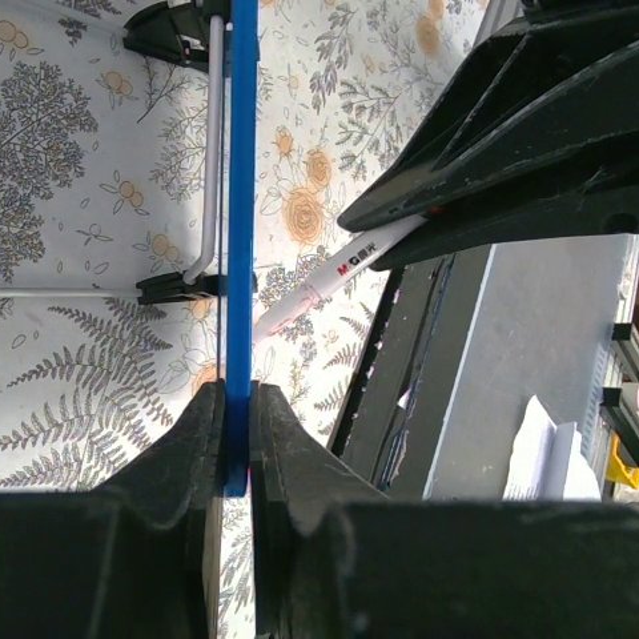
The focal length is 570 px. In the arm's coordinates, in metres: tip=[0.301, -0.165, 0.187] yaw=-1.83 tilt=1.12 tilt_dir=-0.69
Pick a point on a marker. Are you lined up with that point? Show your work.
Marker: pixel (373, 242)
Where the gripper would land if it went straight down: (16, 385)
Offset right in the picture ~ 0.056 m
Offset up in the picture ~ 0.050 m
Picture right, in the arm's axes = (cos(yaw), sin(yaw)) = (cos(-1.83), sin(-1.83)) = (-0.256, -0.967)
Picture up, in the arm's axes = (-sin(yaw), cos(yaw)) = (0.967, -0.256)
Move = offset right * picture right + offset up * picture up = 0.056 * (-0.256, -0.967) + 0.050 * (0.967, -0.256) = (0.034, -0.067) m
New position = tip + move = (0.301, -0.165) + (0.034, -0.067) = (0.335, -0.232) m
Length of the move = sqrt(0.034**2 + (-0.067)**2) = 0.075 m
Lined up (within 0.02 m)? 0.075 >= 0.02, so no
